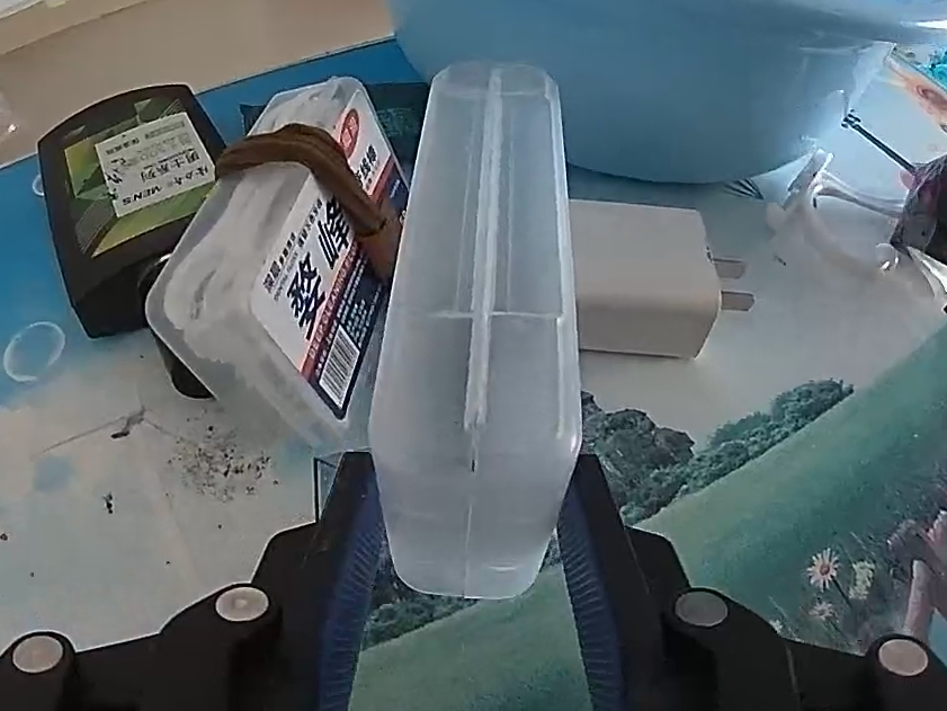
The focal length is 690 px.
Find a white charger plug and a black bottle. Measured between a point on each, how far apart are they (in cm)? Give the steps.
White charger plug: at (643, 280), depth ≈ 16.6 cm
Black bottle: at (131, 201), depth ≈ 17.8 cm
Offset in the image plane ≈ 14.0 cm
Depth offset = 17.8 − 16.6 = 1.2 cm
Total distance = √(offset in the image plane² + depth offset²) = √(14.0² + 1.2²) = 14.1 cm
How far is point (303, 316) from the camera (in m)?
0.136
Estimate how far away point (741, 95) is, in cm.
17.9
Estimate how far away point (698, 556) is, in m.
0.144
